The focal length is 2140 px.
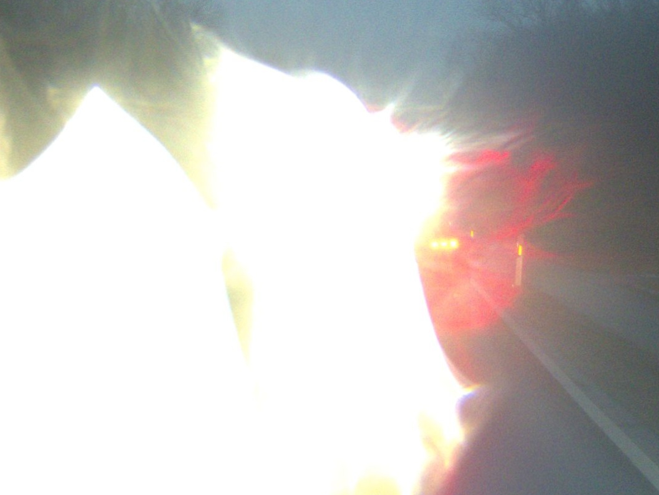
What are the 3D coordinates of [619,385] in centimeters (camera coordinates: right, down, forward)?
(263, 124, 1931)

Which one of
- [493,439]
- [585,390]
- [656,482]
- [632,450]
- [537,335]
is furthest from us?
[537,335]

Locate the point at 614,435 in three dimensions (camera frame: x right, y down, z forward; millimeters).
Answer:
(2058, 1351, 15378)

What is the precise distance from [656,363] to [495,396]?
2.29 m

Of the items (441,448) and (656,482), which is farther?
(441,448)

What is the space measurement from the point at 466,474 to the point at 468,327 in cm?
163

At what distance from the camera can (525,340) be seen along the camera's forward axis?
2360 cm

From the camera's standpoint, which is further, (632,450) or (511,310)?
(511,310)

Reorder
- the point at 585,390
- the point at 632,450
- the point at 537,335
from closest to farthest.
the point at 632,450 → the point at 585,390 → the point at 537,335

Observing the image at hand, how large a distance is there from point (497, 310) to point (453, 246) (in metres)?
0.85

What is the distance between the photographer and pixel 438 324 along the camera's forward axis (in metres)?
23.7

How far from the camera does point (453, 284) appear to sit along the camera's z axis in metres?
23.7

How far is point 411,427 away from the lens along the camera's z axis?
23657 millimetres

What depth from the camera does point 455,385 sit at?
78.0ft

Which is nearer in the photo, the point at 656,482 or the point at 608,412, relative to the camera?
the point at 656,482

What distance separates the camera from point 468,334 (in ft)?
77.5

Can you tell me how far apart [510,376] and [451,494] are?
1456 mm

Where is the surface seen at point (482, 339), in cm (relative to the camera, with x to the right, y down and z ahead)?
(170, 102, 2371)

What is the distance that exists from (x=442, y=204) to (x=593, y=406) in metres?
6.83

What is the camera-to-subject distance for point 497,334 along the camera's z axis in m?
23.7

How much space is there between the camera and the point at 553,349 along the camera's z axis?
23278 millimetres

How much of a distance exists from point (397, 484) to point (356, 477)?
464 mm

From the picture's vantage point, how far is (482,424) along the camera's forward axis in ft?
78.1
